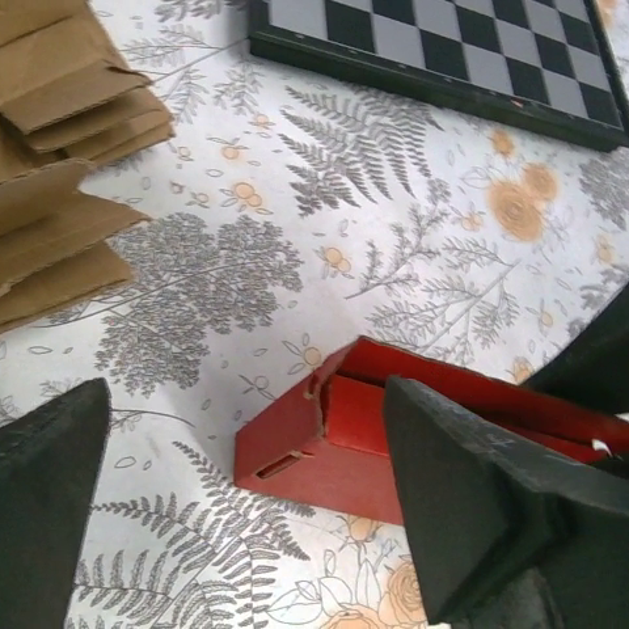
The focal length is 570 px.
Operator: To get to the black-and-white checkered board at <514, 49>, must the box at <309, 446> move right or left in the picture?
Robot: Right
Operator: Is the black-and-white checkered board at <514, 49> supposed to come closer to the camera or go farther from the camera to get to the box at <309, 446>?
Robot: Closer
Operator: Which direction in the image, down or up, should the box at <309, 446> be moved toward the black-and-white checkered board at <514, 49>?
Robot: Up
